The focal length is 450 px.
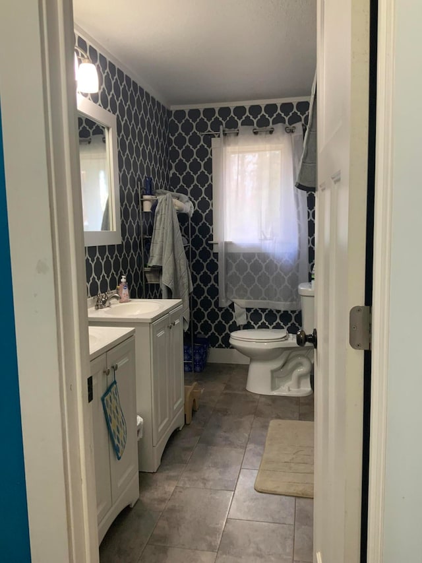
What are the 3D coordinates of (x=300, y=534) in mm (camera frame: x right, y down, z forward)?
(380, 1074, 1927)

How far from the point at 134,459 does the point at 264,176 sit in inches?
108

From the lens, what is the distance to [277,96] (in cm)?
402

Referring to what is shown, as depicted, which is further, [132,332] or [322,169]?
[132,332]

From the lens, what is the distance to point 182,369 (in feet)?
9.78

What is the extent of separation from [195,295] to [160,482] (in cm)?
224

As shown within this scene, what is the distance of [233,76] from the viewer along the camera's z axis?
3.49 meters

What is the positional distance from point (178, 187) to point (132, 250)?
113 cm

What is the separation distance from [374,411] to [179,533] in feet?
4.91

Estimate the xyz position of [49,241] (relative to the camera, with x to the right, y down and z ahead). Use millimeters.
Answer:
(-337, -83, 948)

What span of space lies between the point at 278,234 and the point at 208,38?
178cm

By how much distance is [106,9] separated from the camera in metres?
2.44

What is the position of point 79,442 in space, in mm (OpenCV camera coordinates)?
(-306, 375, 1056)

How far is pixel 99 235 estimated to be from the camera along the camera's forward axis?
2.89 meters

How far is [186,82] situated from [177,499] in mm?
3006

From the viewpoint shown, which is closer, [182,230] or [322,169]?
[322,169]

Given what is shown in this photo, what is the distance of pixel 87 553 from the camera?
110 centimetres

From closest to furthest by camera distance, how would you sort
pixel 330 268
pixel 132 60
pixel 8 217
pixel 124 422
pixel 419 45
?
pixel 419 45 < pixel 8 217 < pixel 330 268 < pixel 124 422 < pixel 132 60

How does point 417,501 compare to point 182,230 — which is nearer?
point 417,501

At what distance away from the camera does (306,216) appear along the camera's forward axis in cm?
404

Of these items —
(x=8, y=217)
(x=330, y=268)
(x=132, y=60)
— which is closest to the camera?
(x=8, y=217)

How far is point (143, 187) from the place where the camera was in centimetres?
362

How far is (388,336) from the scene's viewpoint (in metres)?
0.77
